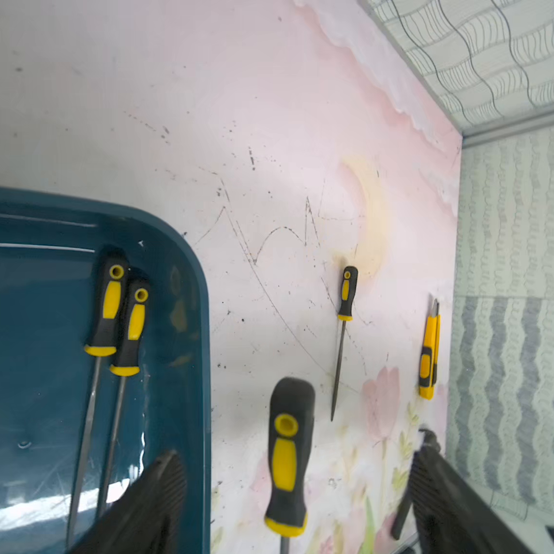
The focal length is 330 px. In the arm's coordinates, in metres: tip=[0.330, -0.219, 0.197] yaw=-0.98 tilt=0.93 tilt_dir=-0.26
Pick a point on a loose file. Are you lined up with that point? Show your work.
Loose file: pixel (346, 294)
Going straight down, the gripper lands at: (111, 379)
Error right in the picture ≈ 0.247 m
Error up in the picture ≈ 0.062 m
Picture right, in the arm's axes = (cos(yaw), sin(yaw)) = (cos(-0.98), sin(-0.98)) = (0.557, -0.830)
Picture up, in the arm's axes = (-sin(yaw), cos(yaw)) = (0.830, 0.557)
Move = error right × picture right + error up × picture up = 0.247 × (0.557, -0.830) + 0.062 × (0.830, 0.557) = (0.189, -0.170) m
Goal = tip + move = (0.330, -0.219) + (0.189, -0.170) = (0.519, -0.389) m
Length of the move = √(0.189² + (-0.170)²) = 0.254 m
Lined up (within 0.02 m)? 0.254 ≥ 0.02, so no
